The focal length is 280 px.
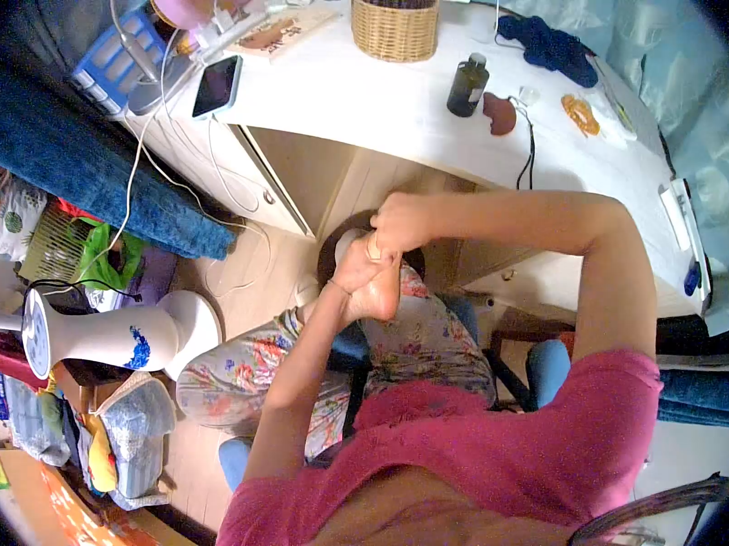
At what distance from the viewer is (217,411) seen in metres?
0.385

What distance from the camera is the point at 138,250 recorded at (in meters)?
0.801

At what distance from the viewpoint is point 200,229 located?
0.841 meters

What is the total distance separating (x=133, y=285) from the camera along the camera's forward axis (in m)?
0.793

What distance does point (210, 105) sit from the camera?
351mm

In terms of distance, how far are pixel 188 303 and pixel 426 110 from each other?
1.164 metres

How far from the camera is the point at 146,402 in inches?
31.49

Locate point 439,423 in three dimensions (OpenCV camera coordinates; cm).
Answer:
(8.4, 16.7, 27.0)

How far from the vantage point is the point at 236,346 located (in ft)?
1.422

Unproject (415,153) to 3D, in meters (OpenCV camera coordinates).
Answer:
(0.068, -0.157, 0.341)

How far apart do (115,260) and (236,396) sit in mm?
749

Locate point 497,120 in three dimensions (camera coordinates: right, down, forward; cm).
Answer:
(20.3, -22.9, 34.3)

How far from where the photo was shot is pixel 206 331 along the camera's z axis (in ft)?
3.294

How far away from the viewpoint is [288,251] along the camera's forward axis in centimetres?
111.7
